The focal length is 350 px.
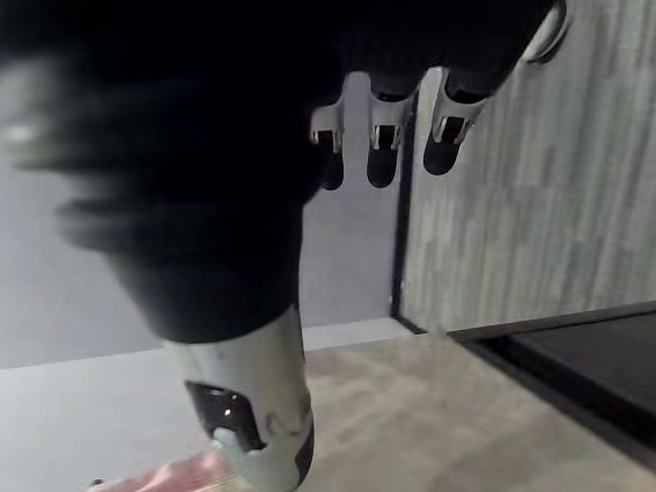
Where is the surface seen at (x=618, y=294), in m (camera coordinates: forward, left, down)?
(0.648, -0.549, 0.092)

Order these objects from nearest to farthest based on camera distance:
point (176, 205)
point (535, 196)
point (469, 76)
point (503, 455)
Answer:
point (176, 205)
point (469, 76)
point (503, 455)
point (535, 196)

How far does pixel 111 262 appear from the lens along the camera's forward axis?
0.195 feet

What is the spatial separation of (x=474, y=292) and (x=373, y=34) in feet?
3.376

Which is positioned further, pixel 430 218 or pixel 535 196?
pixel 430 218

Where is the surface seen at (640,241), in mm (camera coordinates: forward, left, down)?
(612, -554, -8)

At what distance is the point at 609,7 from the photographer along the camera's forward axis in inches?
25.21

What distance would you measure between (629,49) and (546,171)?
244 millimetres

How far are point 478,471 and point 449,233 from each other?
100.7 centimetres

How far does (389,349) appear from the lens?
8.60 inches

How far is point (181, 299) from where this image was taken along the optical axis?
0.205ft

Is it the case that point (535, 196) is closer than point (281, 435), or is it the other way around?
point (281, 435)

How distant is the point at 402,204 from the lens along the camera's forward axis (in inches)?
51.46

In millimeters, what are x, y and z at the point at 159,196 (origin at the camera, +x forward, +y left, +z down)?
(62, 30, -9)

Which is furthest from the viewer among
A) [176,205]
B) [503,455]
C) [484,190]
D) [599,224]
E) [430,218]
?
[430,218]

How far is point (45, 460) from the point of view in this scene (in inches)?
28.51

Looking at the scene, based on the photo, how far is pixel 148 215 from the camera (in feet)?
0.200

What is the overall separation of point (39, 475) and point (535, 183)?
49.00 inches

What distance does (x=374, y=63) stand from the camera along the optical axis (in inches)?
2.77

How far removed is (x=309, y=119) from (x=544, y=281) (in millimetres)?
885

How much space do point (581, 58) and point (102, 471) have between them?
4.193ft

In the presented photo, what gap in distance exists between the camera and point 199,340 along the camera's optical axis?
0.067m

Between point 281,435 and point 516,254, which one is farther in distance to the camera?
point 516,254
